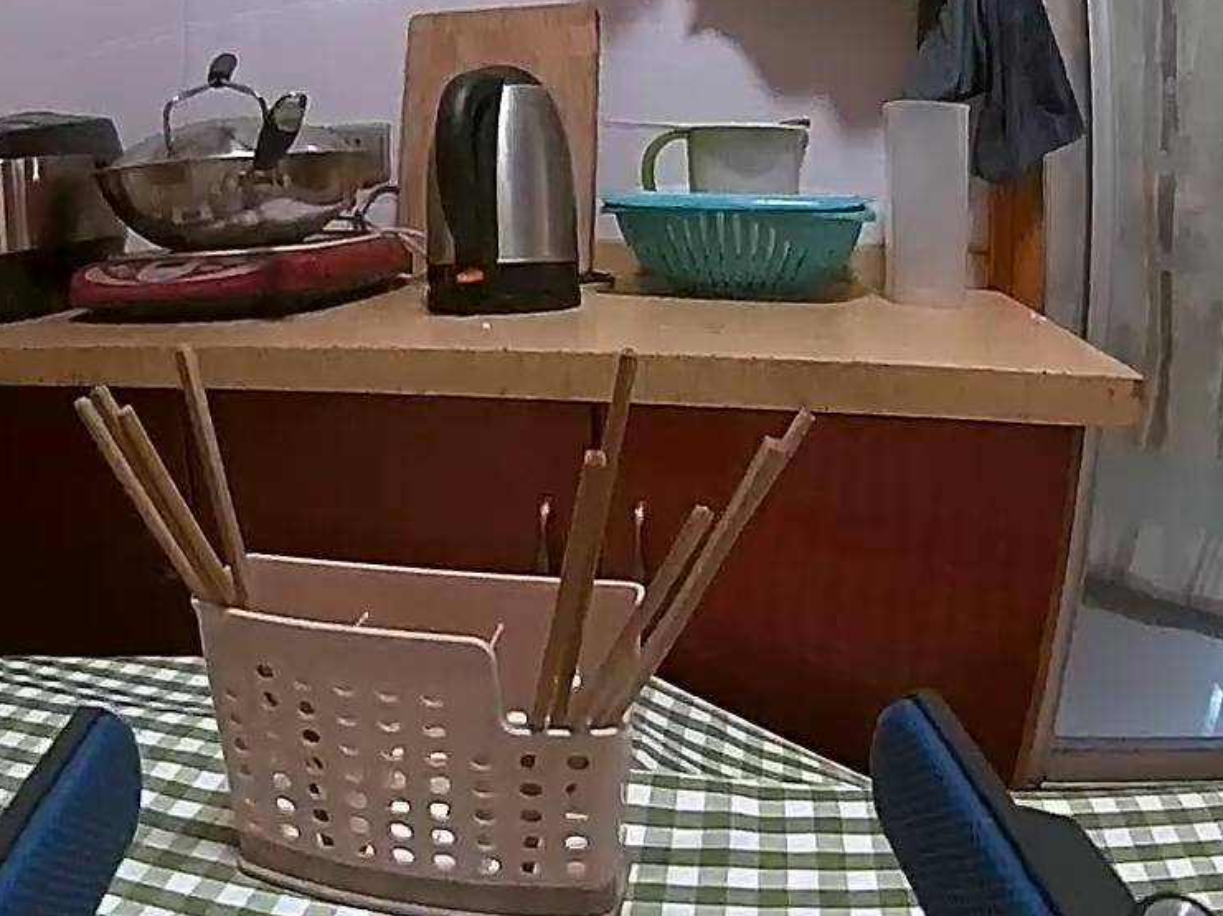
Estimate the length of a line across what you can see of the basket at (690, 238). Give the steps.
Actual span ≈ 23.3 cm
Opposite edges: (626, 242), (854, 248)
Apparent span = sqrt((854 - 626)^2 + (248 - 242)^2) = 228 px
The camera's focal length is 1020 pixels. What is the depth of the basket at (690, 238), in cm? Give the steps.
Depth = focal length * actual span / apparent span = 1020 * 23.3 / 228 = 104.2 cm
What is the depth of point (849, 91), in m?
1.14
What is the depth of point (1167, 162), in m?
1.24
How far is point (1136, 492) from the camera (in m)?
1.35
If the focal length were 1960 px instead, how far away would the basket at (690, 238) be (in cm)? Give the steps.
Depth = focal length * actual span / apparent span = 1960 * 23.3 / 228 = 200.3 cm
